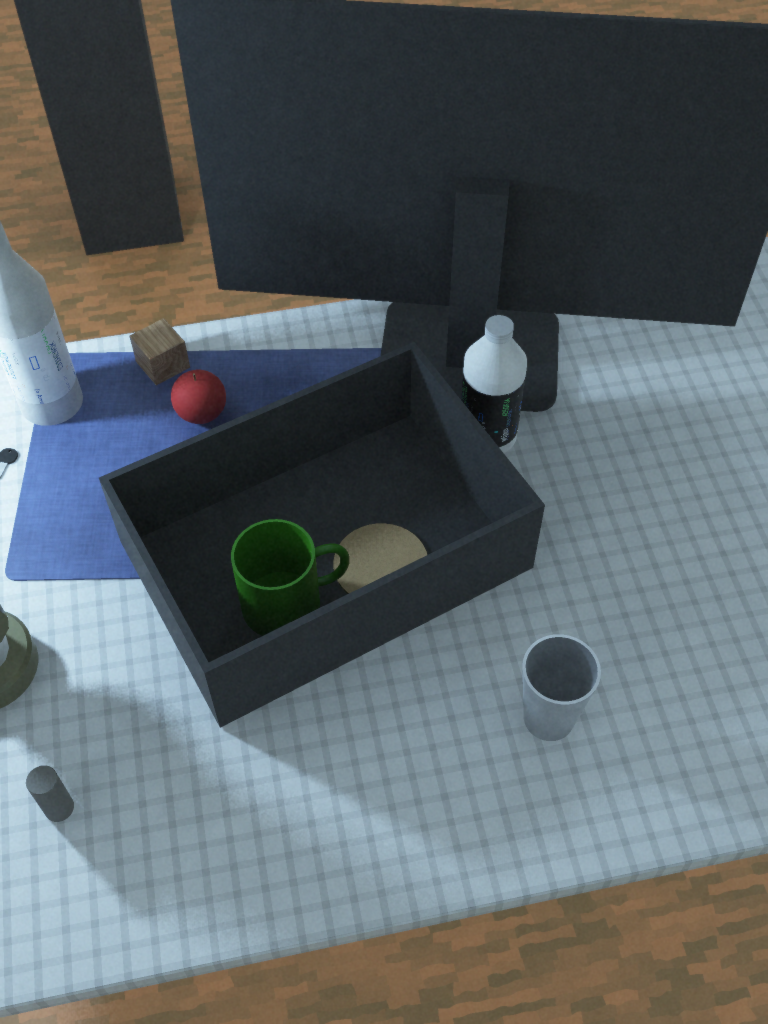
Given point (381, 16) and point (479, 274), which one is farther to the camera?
point (479, 274)

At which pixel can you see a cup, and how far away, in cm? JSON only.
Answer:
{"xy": [558, 680], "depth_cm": 116.9}

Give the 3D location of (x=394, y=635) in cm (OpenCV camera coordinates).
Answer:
(1.1, 13.0, 122.7)

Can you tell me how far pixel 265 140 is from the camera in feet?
4.006

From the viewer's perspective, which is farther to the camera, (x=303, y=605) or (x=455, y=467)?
(x=455, y=467)

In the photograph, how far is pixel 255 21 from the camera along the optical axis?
110.9 centimetres

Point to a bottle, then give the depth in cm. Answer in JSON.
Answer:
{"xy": [495, 381], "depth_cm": 126.8}

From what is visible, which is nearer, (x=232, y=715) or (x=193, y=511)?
(x=232, y=715)

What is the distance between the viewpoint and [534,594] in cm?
126.6

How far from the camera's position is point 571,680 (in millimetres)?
1157

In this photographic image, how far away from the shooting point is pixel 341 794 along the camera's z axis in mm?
1138

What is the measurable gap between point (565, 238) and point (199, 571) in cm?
54.5

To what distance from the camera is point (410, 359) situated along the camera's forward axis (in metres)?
1.321

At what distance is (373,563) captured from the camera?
4.195ft

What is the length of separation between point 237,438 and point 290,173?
0.290 m

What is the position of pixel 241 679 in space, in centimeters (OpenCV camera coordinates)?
(-13.7, 16.1, 112.3)

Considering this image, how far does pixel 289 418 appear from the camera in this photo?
1.286m

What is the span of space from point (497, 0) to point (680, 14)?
538 millimetres

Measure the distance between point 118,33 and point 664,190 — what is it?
158.8 centimetres
